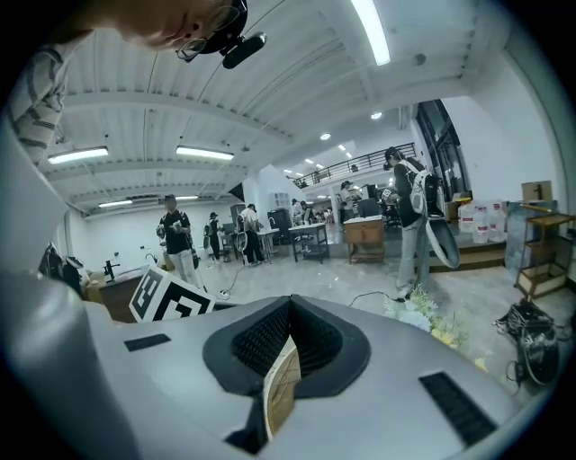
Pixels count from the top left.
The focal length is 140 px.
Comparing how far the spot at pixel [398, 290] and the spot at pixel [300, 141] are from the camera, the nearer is the spot at pixel [398, 290].
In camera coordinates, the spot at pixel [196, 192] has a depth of 4.24 m.
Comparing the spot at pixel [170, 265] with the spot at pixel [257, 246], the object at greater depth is the spot at pixel [170, 265].
